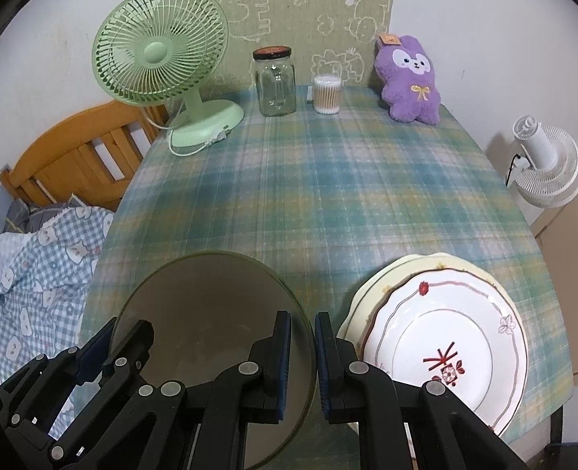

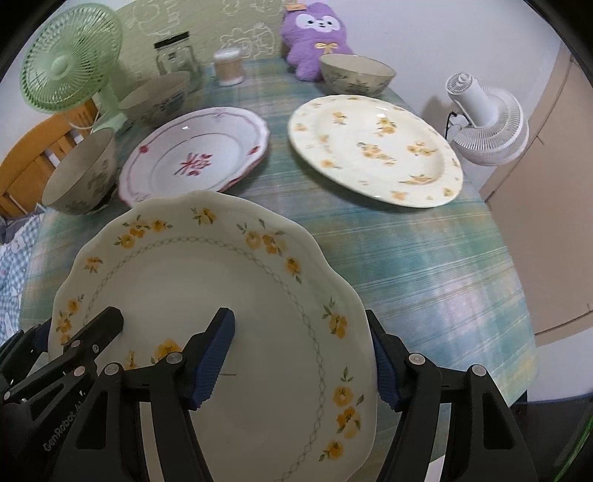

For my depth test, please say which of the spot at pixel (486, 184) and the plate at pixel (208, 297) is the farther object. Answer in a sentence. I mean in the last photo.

The spot at pixel (486, 184) is farther.

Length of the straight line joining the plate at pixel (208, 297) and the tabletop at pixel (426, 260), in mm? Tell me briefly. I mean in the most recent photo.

Estimated: 182mm.

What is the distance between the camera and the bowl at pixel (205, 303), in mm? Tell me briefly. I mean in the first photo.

Close to 156mm.

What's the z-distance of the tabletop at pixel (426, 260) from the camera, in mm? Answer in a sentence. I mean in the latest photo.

I'd estimate 185mm.

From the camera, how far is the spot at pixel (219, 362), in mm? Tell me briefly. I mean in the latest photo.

86mm or so.

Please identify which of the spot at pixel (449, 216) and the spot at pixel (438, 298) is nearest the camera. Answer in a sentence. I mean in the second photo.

The spot at pixel (438, 298) is nearer.

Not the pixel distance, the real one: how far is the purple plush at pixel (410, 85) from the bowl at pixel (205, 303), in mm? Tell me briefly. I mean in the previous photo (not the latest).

About 515mm apart.

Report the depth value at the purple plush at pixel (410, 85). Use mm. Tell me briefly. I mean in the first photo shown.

Roughly 392mm from the viewpoint.

